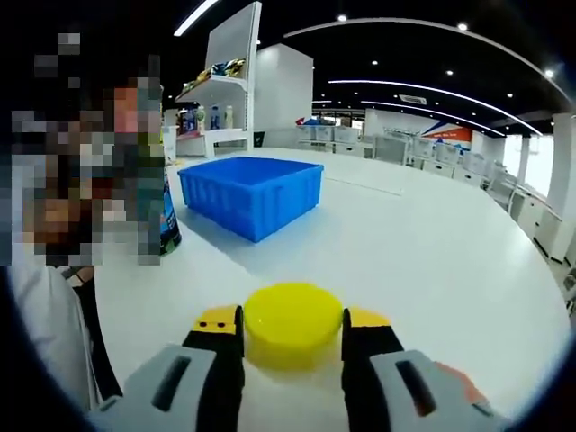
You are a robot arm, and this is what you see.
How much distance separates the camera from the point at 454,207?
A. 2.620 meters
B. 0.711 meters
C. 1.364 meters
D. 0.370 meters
D.
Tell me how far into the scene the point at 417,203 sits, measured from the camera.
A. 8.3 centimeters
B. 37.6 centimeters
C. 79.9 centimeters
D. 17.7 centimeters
B.
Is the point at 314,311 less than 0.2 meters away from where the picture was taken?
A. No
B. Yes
B.
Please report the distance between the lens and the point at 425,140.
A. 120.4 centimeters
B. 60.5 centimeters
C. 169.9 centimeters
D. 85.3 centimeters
C.
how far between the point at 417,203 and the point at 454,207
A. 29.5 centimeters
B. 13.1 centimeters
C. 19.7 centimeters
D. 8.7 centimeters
B.
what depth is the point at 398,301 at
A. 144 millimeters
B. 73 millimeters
A.
